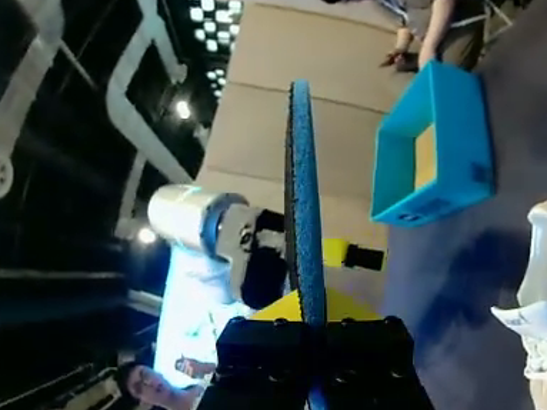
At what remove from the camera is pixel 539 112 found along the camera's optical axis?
34.3 cm

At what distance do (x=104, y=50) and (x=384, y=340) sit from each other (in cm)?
495.5

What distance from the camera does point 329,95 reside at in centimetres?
252.5

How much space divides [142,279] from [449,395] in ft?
19.880

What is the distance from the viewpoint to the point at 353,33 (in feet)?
7.763

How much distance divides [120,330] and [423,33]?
6933 millimetres

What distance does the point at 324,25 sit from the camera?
93.30 inches

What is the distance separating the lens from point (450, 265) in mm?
591

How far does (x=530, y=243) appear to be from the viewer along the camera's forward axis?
0.349 metres

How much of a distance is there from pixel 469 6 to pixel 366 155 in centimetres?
165.2

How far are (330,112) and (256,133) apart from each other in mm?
684

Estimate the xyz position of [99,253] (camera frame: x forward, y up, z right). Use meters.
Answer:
(4.952, -0.963, -3.304)

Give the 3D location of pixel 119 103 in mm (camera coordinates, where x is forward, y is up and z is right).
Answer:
(4468, 1640, -2699)

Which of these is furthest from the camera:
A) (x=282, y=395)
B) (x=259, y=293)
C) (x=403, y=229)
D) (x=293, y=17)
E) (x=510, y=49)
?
(x=293, y=17)

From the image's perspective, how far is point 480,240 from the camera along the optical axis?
1.622 ft

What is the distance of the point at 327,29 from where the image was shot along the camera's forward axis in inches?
93.58

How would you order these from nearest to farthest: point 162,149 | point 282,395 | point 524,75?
point 282,395 < point 524,75 < point 162,149

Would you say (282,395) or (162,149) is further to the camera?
(162,149)

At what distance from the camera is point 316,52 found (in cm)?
244.0

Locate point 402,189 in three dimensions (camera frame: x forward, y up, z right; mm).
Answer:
(847, 44, 385)

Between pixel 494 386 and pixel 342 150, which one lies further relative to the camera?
pixel 342 150

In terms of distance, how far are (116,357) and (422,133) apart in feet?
22.774

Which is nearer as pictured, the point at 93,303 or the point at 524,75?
the point at 524,75
